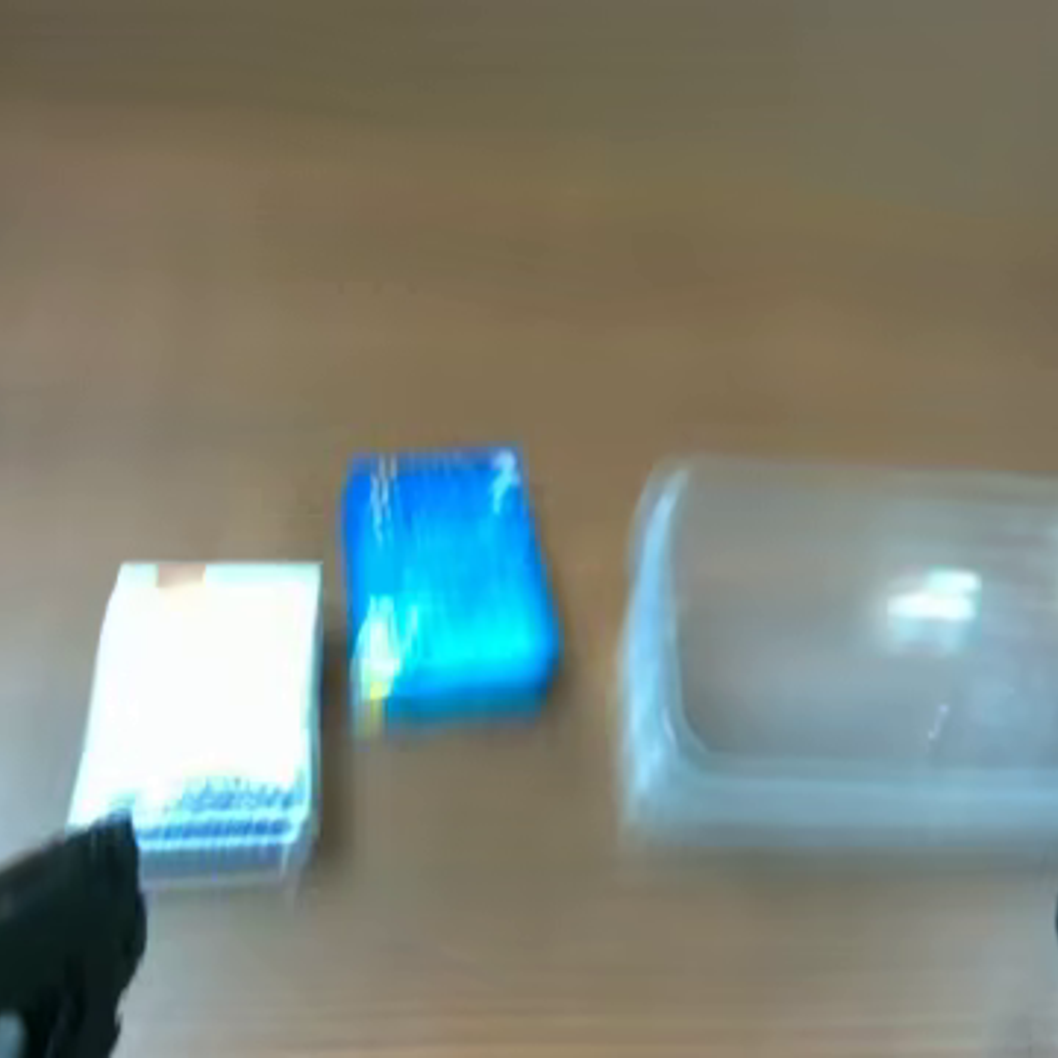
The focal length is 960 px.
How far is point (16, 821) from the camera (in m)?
0.369
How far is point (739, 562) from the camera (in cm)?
48.3
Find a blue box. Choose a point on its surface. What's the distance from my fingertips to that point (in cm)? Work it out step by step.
Where the fingertips would meet: at (600, 869), depth ≈ 9.5 cm
Blue box: at (451, 601), depth ≈ 41.1 cm
Ahead = object depth − fingertip depth = 41.1 − 9.5 = 31.6 cm
Right of the fingertips ≈ -6.7 cm
Down from the fingertips ≈ -0.4 cm
Straight-line distance = √(ahead² + right² + down²) = √(31.6² + (-6.7)² + (-0.4)²) = 32.3 cm
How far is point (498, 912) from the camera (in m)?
0.378
